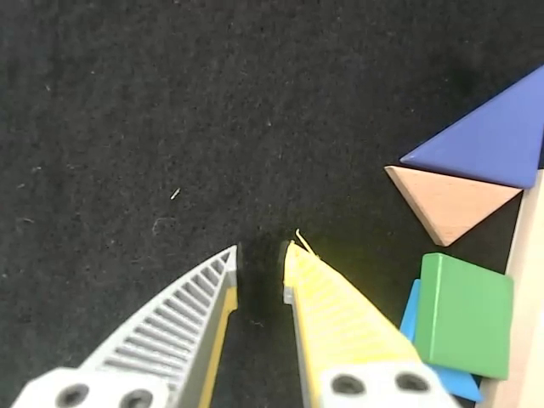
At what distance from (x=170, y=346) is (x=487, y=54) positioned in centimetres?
14.8

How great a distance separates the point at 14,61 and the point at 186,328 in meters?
0.11

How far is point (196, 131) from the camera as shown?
137 mm

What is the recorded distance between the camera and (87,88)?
13.5cm

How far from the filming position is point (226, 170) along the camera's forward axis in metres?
0.14

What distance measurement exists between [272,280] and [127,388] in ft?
0.24

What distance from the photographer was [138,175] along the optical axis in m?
0.14

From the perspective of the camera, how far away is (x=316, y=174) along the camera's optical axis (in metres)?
0.14

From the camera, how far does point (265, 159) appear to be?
0.454ft

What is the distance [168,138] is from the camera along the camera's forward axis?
0.448 ft

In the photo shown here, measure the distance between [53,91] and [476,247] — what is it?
161 mm

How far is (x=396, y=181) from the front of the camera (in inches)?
5.42

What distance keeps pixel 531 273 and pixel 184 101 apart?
13.7cm

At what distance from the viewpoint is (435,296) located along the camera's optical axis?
129 mm

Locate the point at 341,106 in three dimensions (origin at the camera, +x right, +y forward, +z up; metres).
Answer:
(0.029, 0.141, 0.034)

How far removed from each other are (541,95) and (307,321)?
12.1 cm

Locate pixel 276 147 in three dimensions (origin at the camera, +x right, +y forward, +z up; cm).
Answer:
(0.5, 13.9, 1.9)

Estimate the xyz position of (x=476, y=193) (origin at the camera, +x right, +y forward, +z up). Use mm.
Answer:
(74, 135, 2)
